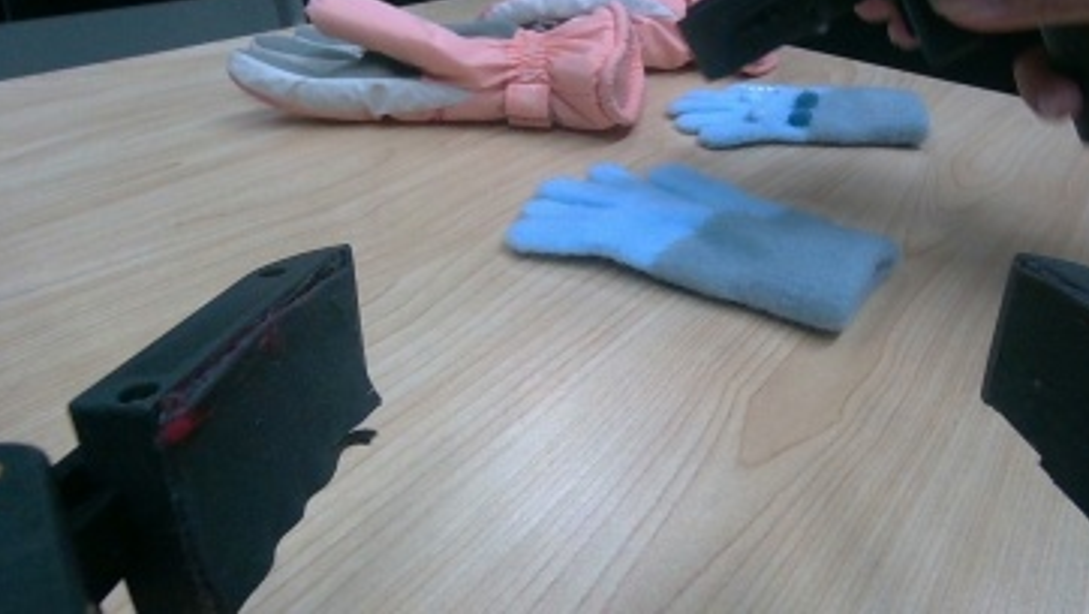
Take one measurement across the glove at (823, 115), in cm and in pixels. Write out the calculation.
Actual size ≈ 13.5 cm
Opposite edges: (672, 115), (928, 115)
Size in the image = 928 - 672 = 256 px
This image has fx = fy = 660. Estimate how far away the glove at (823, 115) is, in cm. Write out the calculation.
Depth = focal length × actual size / size in the image = 660 × 13.5 / 256 = 34.8 cm
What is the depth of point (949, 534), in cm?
14.9
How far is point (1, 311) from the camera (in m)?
0.204
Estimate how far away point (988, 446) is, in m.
0.172
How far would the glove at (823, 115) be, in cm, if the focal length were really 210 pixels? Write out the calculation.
Depth = focal length × actual size / size in the image = 210 × 13.5 / 256 = 11.1 cm
